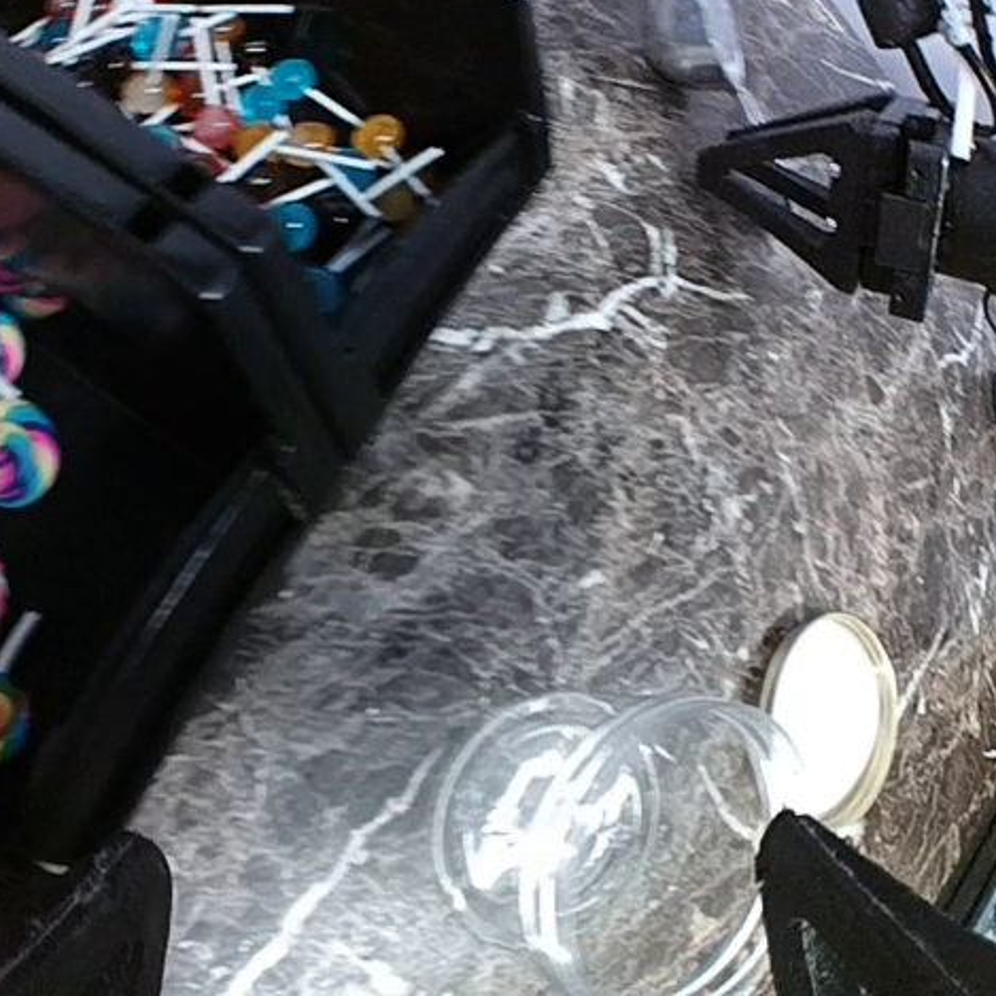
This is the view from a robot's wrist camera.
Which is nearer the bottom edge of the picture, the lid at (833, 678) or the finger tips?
The finger tips.
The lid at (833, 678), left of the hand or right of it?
Right.
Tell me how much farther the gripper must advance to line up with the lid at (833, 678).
14.1 centimetres.
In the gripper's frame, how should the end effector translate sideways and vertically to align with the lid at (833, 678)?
14.9 centimetres right, 8.4 centimetres down.
